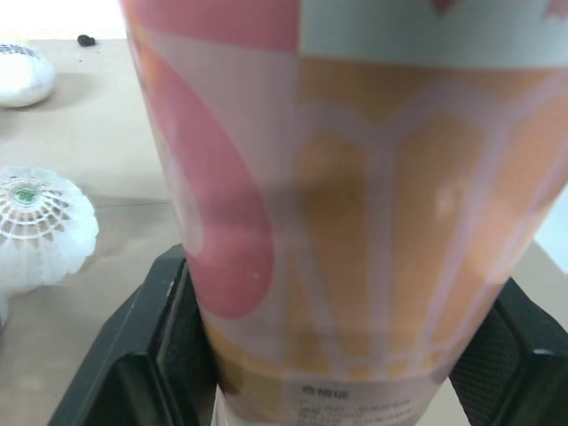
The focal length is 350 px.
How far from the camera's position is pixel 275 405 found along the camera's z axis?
0.060m

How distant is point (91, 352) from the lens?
5.6 centimetres

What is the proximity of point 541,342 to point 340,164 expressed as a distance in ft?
0.158

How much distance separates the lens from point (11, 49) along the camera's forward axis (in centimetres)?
29.4

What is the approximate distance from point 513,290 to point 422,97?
50 mm

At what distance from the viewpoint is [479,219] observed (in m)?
0.047

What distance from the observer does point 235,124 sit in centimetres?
4.2

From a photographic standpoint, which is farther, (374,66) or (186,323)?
(186,323)

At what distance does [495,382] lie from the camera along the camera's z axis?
6.1 cm

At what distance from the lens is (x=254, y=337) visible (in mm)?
54

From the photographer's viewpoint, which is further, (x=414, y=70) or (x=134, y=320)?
(x=134, y=320)

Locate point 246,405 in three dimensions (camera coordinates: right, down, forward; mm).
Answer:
(-7, 36, 65)

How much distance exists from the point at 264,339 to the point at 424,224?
29 millimetres

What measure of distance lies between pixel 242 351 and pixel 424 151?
0.042 metres

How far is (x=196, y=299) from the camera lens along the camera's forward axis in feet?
0.208

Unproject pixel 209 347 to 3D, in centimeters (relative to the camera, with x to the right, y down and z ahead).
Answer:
(-1.4, 2.6, 6.6)

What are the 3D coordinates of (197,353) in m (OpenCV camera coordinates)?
(-0.016, 0.025, 0.062)

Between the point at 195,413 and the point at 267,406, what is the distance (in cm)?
1.3

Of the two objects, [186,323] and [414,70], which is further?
[186,323]

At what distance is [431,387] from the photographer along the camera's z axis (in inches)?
2.48
